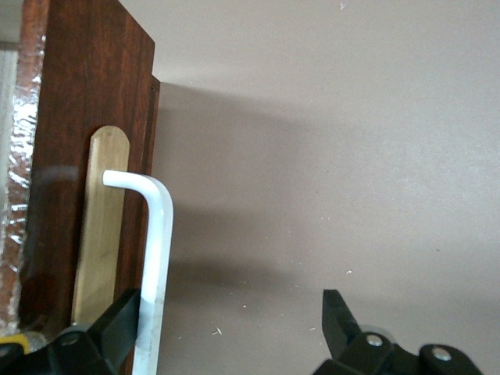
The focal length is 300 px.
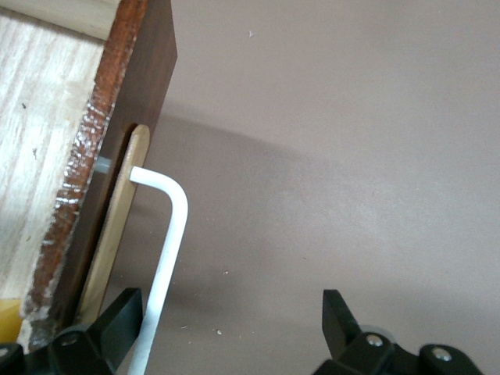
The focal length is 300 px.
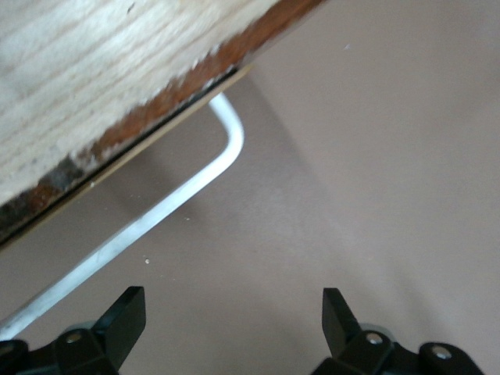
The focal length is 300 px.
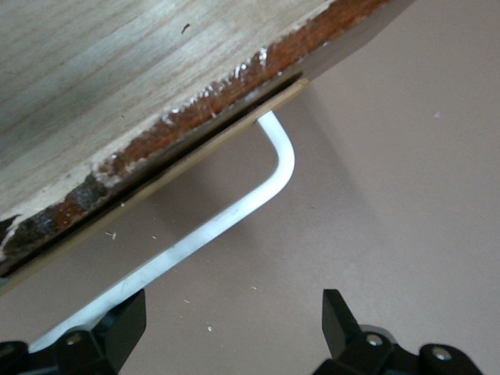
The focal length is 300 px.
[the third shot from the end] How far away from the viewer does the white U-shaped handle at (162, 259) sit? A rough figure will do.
14 cm
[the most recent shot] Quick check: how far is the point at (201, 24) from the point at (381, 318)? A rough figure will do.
29 cm
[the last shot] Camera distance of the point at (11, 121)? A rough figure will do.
18 cm
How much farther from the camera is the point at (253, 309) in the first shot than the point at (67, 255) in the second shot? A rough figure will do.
18 cm
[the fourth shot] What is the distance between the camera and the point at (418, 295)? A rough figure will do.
29 cm
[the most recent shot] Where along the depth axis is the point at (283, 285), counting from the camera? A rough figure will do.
28 cm
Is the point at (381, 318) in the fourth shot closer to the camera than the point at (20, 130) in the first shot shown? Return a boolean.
false
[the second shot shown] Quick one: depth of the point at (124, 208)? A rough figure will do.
14 cm
